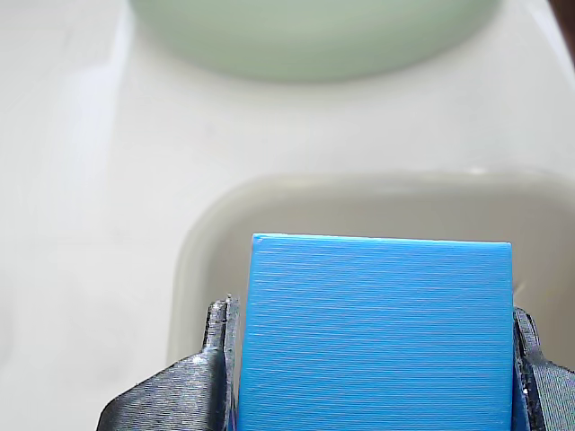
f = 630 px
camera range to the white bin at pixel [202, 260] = 366 millimeters
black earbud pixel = Can't see any black earbud
